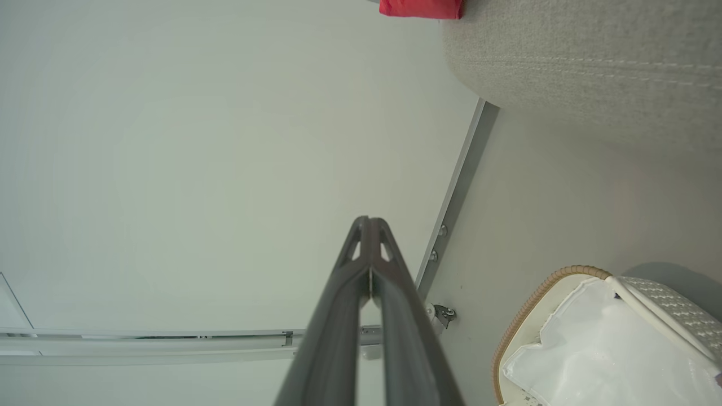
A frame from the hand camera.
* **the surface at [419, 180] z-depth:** 76.8cm.
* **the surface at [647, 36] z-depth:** 12.3cm.
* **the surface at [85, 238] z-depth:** 69.0cm.
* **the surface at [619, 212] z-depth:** 43.1cm.
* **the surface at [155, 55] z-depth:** 52.3cm.
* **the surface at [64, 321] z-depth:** 82.8cm.
